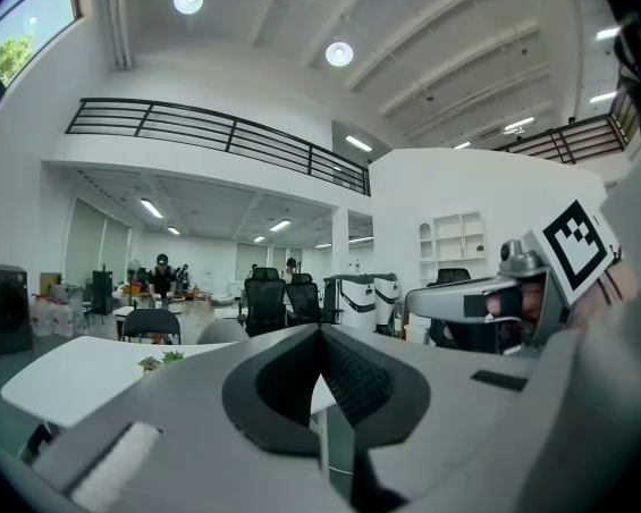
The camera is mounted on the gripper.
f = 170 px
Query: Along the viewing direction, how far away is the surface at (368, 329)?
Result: 2.39 m
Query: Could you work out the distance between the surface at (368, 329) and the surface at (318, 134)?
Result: 4.19 m
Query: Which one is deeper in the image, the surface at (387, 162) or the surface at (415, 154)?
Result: The surface at (387, 162)
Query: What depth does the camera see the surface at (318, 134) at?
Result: 3.51 m
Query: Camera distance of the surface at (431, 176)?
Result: 2.59 m
